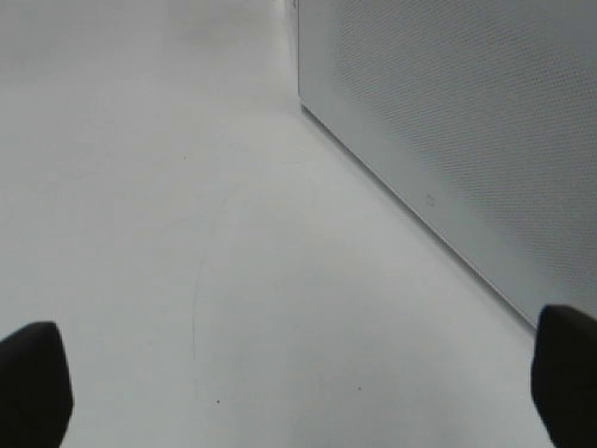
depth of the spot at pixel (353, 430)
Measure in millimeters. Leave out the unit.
363

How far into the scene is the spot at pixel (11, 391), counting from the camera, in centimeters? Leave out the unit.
10.0

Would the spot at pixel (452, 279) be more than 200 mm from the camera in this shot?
yes

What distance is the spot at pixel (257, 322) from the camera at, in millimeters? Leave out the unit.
411

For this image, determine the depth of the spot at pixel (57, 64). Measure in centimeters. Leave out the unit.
60.2

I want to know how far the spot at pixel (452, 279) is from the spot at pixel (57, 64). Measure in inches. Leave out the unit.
17.5

